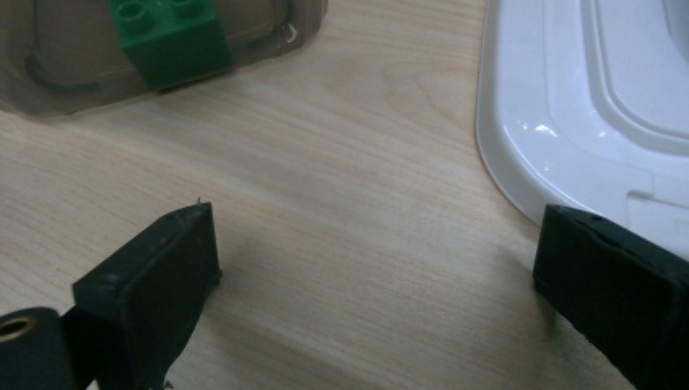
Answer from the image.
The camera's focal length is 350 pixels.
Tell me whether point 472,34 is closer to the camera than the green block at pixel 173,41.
no
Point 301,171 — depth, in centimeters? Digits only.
11.4
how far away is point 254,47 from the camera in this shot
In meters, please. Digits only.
0.138
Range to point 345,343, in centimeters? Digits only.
9.0
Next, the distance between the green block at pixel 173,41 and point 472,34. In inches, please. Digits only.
4.5
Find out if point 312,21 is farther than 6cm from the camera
yes
